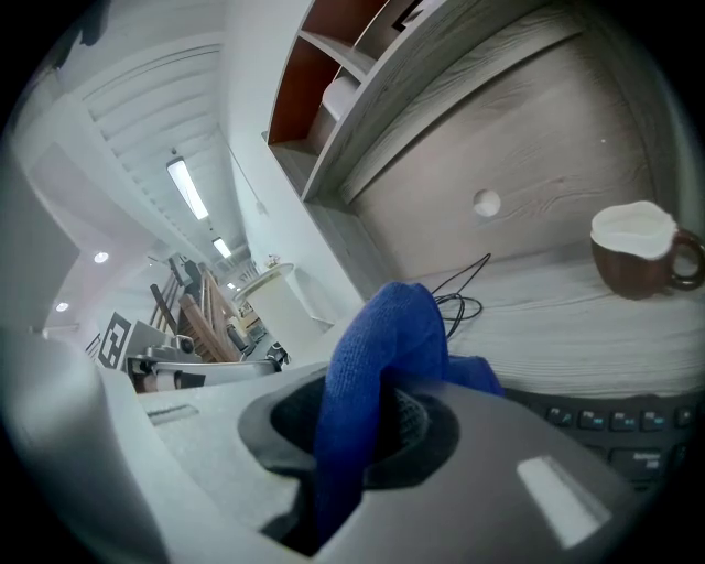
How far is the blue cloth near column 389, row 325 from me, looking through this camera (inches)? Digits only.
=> 3.4
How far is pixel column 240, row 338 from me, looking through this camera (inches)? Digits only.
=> 105.5
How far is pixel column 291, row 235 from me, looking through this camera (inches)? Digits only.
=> 44.8
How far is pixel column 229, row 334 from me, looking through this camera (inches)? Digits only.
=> 98.6
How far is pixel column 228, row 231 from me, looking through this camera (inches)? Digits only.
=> 127.0
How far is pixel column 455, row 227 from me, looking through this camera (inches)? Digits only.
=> 11.8
